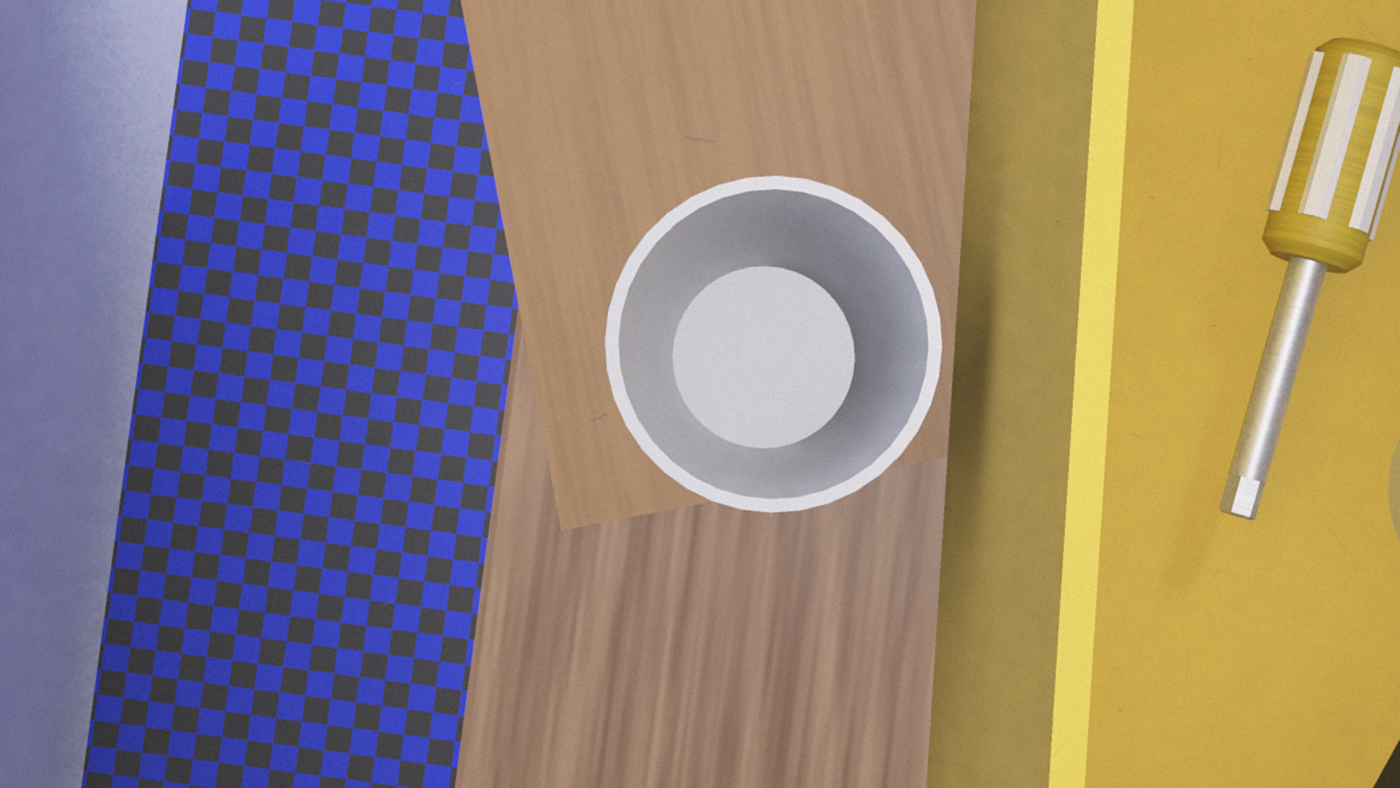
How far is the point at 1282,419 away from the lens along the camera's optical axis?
2.133 ft

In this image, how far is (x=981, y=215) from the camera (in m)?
0.624

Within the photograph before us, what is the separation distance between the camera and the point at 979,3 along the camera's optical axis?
664mm

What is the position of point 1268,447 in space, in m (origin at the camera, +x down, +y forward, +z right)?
(0.014, 0.648, 0.146)

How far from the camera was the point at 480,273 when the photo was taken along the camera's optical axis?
1.447 meters

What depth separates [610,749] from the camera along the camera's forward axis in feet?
2.194

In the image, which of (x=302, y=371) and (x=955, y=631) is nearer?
(x=955, y=631)

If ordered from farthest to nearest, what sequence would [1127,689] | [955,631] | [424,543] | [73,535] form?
1. [424,543]
2. [73,535]
3. [1127,689]
4. [955,631]

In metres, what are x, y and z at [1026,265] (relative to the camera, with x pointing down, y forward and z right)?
(-0.027, 0.529, 0.068)

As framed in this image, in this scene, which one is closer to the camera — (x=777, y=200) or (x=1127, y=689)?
(x=777, y=200)

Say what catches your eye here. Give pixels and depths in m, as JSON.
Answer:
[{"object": "screwdriver", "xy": [1317, 225], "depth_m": 0.641}]

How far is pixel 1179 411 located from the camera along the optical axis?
0.667 meters

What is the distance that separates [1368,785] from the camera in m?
0.665

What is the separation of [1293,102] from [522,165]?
205 millimetres

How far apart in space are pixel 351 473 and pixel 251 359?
0.087m

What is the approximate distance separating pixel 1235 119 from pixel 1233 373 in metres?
0.067

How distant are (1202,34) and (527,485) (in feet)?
0.706

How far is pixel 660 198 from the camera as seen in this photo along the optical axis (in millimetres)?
671
